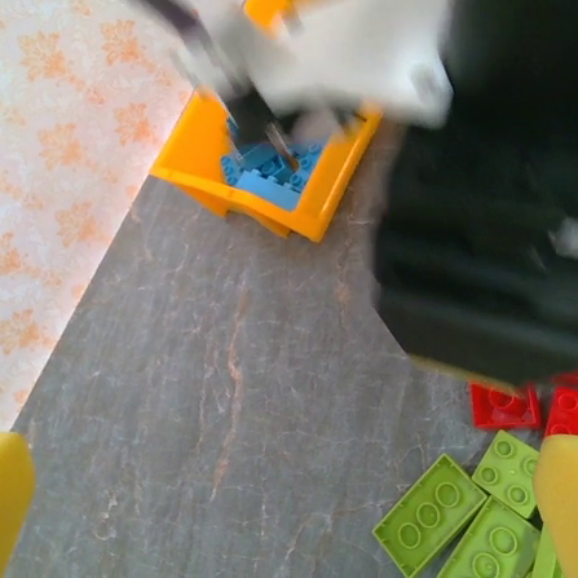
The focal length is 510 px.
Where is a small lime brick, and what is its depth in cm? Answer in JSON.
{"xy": [435, 510], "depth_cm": 28.4}
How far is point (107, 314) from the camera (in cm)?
56.3
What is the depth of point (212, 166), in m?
0.506
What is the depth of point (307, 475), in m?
0.349
